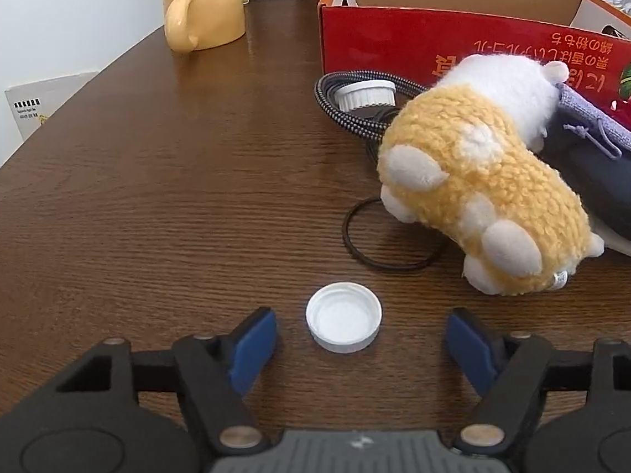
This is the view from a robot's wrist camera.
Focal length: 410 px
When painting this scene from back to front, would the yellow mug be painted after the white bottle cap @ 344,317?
no
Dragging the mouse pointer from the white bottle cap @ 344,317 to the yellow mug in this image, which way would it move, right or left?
left
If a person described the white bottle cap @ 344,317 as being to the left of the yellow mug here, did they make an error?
yes
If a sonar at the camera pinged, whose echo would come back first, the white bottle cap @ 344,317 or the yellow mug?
the white bottle cap
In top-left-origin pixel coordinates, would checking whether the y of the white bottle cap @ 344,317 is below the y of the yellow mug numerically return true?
no
